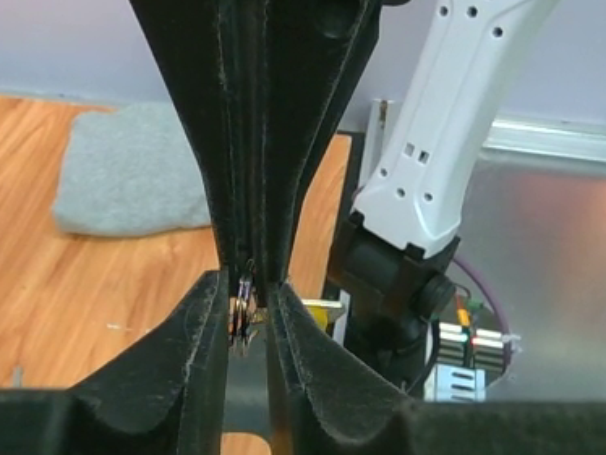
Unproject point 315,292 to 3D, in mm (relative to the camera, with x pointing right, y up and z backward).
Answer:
(10, -61, -600)

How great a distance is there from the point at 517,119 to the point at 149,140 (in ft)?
1.38

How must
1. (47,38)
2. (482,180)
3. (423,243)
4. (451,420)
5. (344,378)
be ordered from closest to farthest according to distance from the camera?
(451,420) → (344,378) → (423,243) → (482,180) → (47,38)

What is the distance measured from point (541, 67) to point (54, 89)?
24.03 inches

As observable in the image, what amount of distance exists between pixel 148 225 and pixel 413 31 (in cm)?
35.5

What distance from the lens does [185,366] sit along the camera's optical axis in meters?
0.09

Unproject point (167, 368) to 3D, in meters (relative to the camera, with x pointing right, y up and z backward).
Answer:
(-0.019, -0.020, -0.088)

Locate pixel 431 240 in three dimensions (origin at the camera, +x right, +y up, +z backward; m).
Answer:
(0.085, -0.008, -0.431)

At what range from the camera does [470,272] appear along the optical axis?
2.002 ft

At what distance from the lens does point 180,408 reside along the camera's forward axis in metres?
0.07

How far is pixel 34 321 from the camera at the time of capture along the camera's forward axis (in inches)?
22.31

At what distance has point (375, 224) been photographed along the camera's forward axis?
1.472 feet

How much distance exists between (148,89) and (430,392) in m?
0.52

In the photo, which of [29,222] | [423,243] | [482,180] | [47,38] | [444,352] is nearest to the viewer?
[423,243]

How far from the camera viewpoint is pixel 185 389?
0.08m

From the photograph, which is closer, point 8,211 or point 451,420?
point 451,420

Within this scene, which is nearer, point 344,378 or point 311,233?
point 344,378

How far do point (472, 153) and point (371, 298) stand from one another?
0.412 ft

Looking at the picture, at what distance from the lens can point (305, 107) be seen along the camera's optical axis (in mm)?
119

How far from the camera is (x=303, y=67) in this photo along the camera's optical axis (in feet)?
0.37

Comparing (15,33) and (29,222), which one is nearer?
(29,222)

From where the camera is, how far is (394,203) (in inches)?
17.05

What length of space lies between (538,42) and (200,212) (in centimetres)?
39.6
